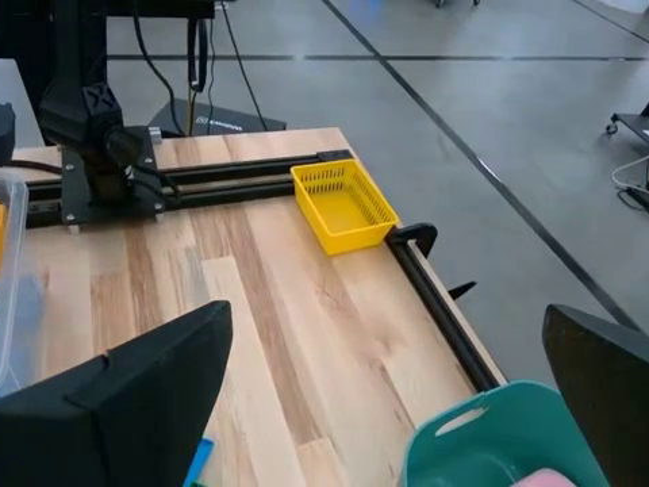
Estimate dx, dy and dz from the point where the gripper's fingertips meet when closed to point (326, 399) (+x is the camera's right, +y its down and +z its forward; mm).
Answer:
(-14, 153, 377)

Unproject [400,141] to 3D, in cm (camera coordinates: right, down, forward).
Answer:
(43.7, -58.0, 248.3)

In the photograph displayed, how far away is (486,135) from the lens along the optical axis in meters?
2.662

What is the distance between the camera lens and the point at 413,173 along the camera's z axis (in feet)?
7.483

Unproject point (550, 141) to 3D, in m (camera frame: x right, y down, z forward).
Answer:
(1.461, -0.658, 2.748)

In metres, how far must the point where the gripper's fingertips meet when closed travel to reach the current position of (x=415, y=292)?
0.515

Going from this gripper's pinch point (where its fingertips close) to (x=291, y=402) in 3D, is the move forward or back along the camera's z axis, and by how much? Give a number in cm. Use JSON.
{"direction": "forward", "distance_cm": 36.9}

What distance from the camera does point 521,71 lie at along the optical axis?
3.468m

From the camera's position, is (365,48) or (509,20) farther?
(509,20)

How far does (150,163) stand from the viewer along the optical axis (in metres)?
0.675

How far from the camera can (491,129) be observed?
2741 mm

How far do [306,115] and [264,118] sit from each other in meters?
0.247

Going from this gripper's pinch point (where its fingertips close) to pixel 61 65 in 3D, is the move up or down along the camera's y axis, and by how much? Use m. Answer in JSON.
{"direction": "up", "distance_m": 0.213}

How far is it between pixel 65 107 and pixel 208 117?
1640 millimetres

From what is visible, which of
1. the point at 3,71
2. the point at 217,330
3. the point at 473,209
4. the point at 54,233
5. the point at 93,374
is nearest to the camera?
the point at 93,374

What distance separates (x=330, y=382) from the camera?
500mm

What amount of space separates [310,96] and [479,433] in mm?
2492

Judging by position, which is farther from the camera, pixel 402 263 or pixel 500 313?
pixel 500 313

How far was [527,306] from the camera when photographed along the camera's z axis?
176.4 cm

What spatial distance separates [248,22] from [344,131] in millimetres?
1475

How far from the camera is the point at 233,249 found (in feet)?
2.027

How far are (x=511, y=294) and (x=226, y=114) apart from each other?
1.550 meters

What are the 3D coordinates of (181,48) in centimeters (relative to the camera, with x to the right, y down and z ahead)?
(-88.5, -121.7, 278.5)

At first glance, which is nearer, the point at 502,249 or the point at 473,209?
the point at 502,249

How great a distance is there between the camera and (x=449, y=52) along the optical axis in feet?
11.512

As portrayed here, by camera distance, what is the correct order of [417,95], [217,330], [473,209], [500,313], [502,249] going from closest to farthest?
[217,330]
[500,313]
[502,249]
[473,209]
[417,95]

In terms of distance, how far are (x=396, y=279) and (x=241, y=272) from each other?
0.216 meters
